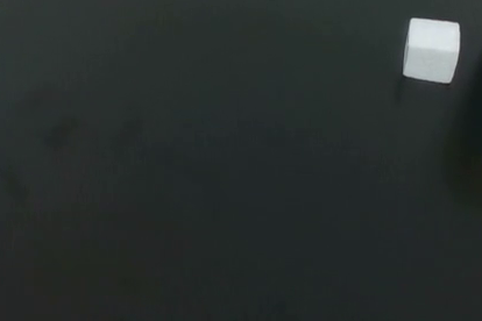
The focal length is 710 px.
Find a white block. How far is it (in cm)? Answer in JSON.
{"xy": [433, 40], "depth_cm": 48.4}
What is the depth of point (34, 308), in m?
0.34
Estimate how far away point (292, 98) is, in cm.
46.9
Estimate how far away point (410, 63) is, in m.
0.49
